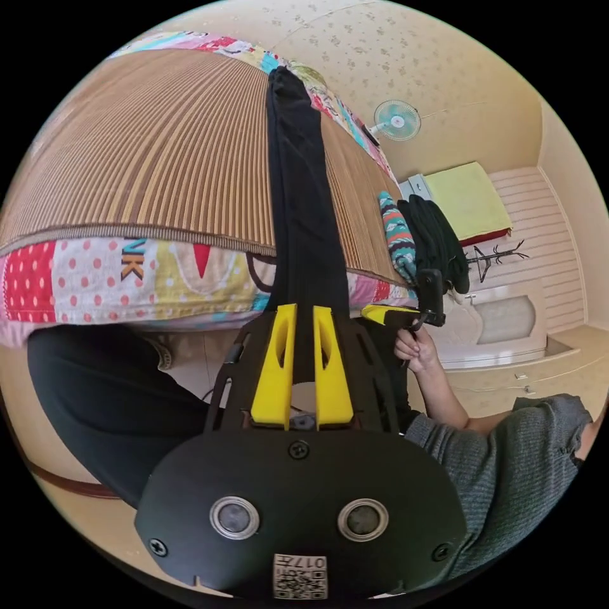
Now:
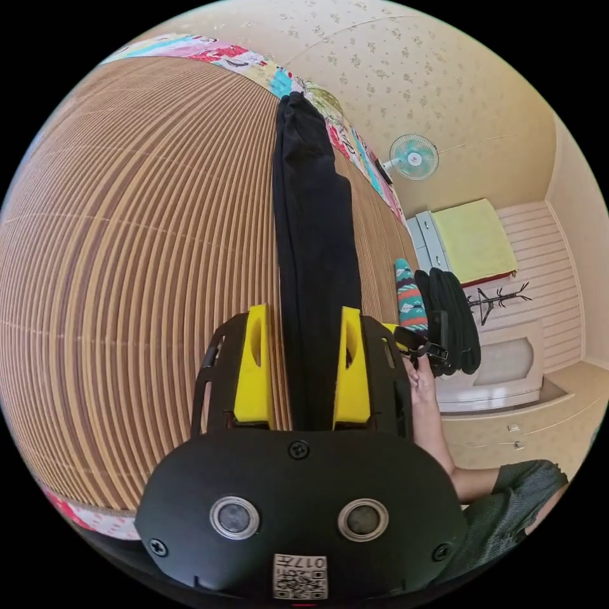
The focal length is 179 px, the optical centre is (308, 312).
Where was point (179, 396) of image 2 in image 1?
[214, 180]
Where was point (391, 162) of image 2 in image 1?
[377, 126]
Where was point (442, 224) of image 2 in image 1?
[434, 185]
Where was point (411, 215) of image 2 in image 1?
[403, 178]
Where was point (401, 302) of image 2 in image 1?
[386, 224]
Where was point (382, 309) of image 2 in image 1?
[366, 217]
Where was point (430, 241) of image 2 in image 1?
hidden
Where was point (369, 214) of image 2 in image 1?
[351, 156]
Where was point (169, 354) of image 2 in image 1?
[213, 163]
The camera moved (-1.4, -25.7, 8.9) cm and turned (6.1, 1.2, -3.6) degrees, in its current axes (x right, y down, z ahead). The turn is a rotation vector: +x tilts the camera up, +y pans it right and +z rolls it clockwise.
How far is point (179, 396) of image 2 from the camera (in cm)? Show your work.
Match in image 1: (214, 180)
Lens distortion: too large to triangulate
Depth ≈ 12.7 cm
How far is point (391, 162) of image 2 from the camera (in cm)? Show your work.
Match in image 1: (377, 126)
Lens distortion: too large to triangulate
Depth ≈ 116.0 cm
